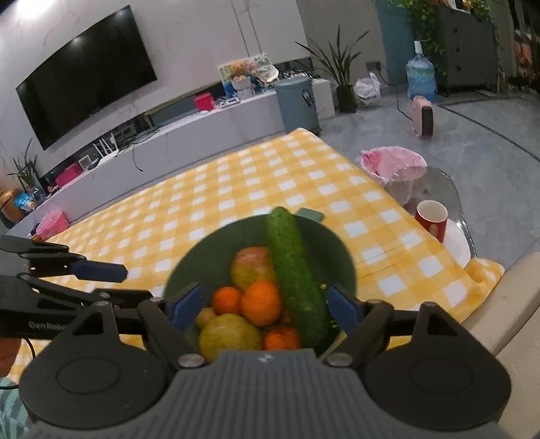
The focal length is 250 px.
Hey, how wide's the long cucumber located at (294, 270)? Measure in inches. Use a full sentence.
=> The width across the long cucumber located at (294, 270) works out to 1.4 inches.
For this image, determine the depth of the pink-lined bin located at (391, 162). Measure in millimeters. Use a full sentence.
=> Looking through the camera, the pink-lined bin located at (391, 162) is about 838 millimeters away.
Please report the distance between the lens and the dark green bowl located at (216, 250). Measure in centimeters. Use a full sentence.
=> The dark green bowl located at (216, 250) sits 30.6 centimeters from the camera.
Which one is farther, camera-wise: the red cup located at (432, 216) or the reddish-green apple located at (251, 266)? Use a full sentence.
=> Of the pair the red cup located at (432, 216) and the reddish-green apple located at (251, 266), the one farther out is the red cup.
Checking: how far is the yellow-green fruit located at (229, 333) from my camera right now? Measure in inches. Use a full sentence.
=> Looking through the camera, the yellow-green fruit located at (229, 333) is about 8.6 inches away.
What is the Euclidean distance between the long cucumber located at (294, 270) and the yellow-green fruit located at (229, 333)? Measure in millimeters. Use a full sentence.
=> The straight-line distance between the long cucumber located at (294, 270) and the yellow-green fruit located at (229, 333) is 83 millimeters.
